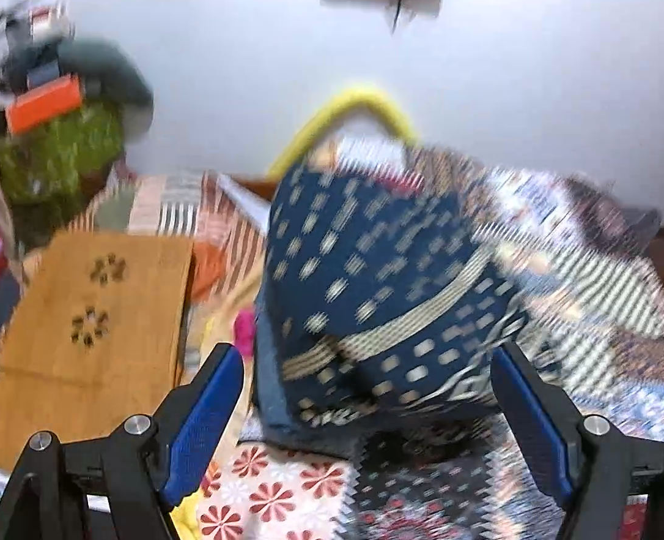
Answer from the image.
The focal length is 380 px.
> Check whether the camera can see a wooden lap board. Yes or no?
yes
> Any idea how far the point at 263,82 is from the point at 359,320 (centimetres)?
roughly 128.3 cm
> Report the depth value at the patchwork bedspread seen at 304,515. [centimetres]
Roughly 29.4 cm from the viewpoint.
